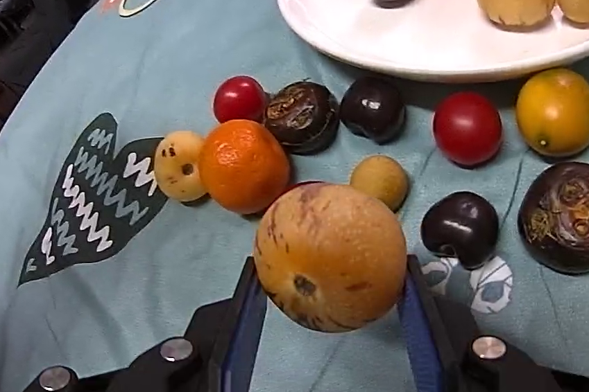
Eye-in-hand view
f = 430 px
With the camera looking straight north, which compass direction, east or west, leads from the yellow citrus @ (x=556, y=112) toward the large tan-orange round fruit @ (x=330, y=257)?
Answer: west
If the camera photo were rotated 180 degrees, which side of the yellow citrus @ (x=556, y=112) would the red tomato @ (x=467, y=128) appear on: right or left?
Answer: right
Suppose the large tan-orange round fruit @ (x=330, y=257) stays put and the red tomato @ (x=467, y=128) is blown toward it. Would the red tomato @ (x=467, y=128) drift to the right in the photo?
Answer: no
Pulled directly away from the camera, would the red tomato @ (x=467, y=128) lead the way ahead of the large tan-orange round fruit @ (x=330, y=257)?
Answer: yes
